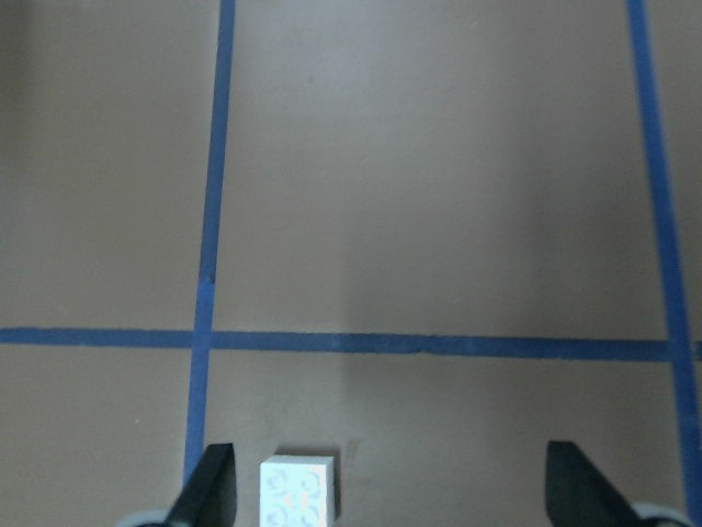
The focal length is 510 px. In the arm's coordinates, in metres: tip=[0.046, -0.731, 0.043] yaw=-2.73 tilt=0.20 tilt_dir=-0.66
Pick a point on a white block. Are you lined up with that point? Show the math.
White block: at (296, 482)
Spot straight below the gripper: (398, 398)
Error right in the picture ~ -0.047 m
Error up in the picture ~ -0.036 m
Picture right, in the arm's axes = (cos(yaw), sin(yaw)) = (cos(-2.73), sin(-2.73)) = (-0.916, -0.400)
Picture up, in the arm's axes = (-sin(yaw), cos(yaw)) = (0.400, -0.916)
Move = error right * picture right + error up * picture up = -0.047 * (-0.916, -0.400) + (-0.036) * (0.400, -0.916) = (0.029, 0.052) m
Target = tip + move = (0.046, -0.731) + (0.029, 0.052) = (0.075, -0.679) m
Length of the move = sqrt(0.029**2 + 0.052**2) = 0.060 m
Lined up (within 0.02 m)? 0.060 >= 0.02, so no
